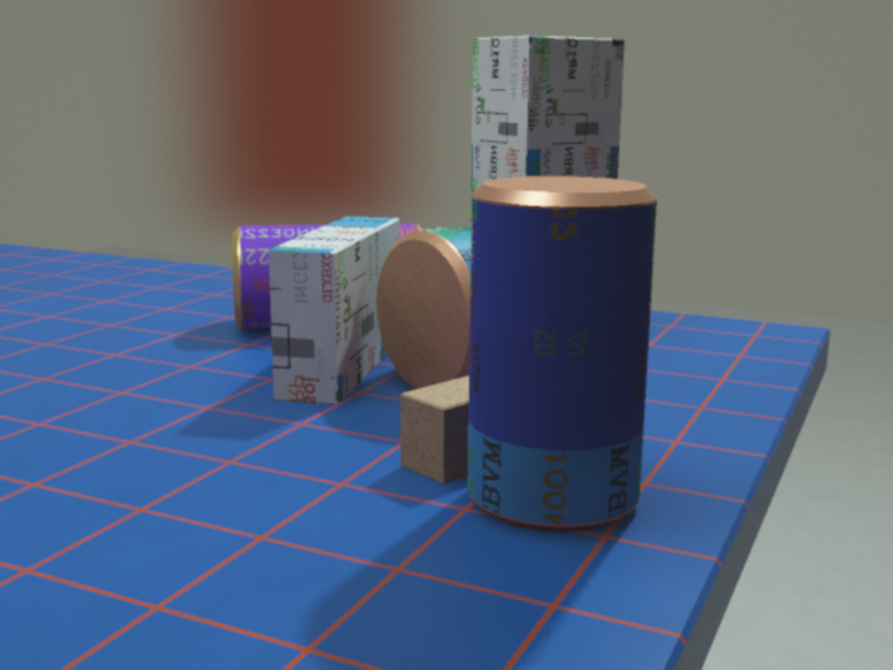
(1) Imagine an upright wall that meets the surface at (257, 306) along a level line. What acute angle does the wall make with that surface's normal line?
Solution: Around 69 deg
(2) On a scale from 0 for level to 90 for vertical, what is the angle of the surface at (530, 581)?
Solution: Around 0 deg
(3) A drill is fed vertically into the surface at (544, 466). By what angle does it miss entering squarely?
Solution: Around 90 deg
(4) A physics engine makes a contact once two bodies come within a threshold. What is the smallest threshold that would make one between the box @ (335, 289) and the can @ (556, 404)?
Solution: Around 11.7 cm
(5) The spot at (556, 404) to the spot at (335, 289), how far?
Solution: Around 17.5 cm
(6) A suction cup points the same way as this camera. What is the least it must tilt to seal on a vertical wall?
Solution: Around 14 deg
